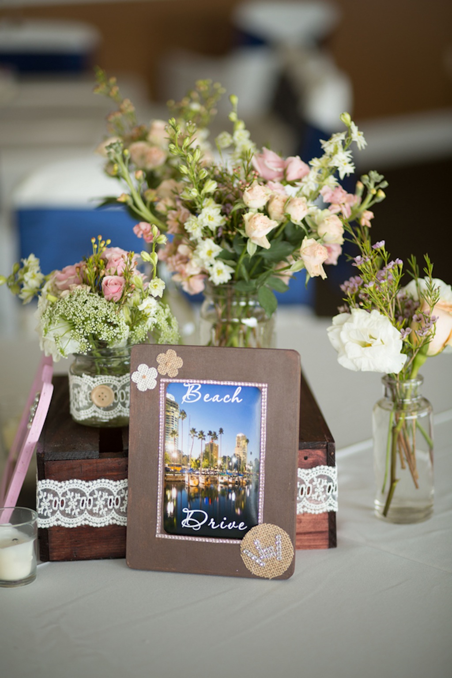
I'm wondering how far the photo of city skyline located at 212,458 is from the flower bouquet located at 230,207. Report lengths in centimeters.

About 25.3 centimeters

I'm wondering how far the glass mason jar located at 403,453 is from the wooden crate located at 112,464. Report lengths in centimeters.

About 29.1 centimeters

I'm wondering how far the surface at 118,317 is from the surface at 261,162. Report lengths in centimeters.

About 22.5 centimeters

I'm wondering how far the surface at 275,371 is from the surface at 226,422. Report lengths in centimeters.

About 6.6 centimeters

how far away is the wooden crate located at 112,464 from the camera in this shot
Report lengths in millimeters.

About 1051 millimeters

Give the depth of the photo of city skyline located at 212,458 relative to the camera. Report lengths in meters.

About 1.031 meters

